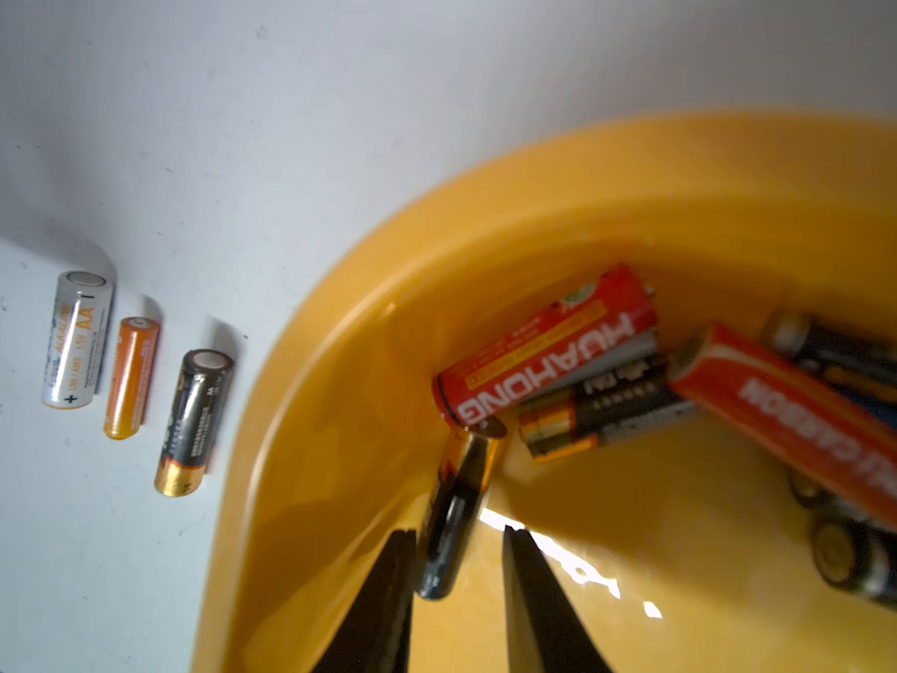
So how long's the black-and-gold battery seen at 205,365? Tell me briefly. Looks like 5.0 centimeters.
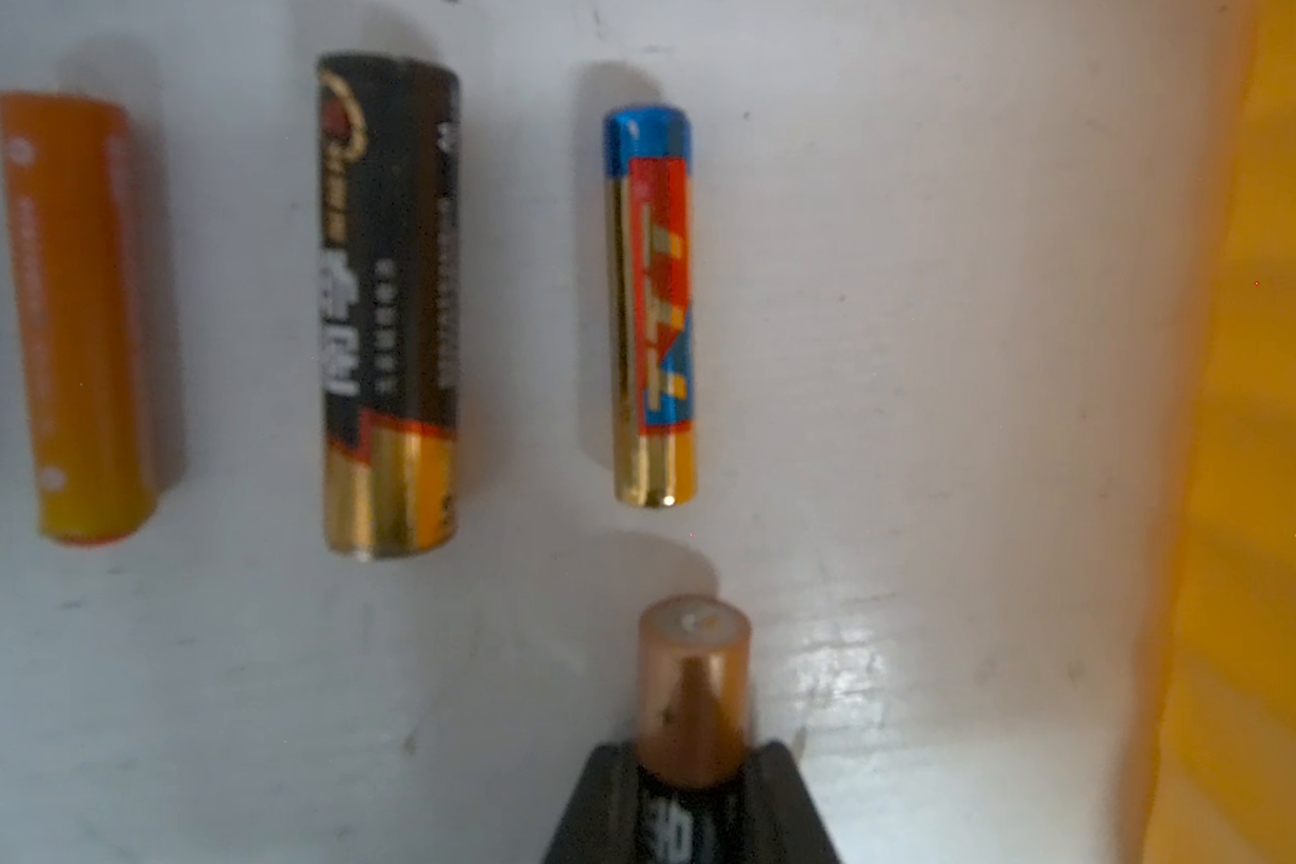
So how long's the black-and-copper battery seen at 383,100? Tell me briefly. Looks like 4.7 centimeters.
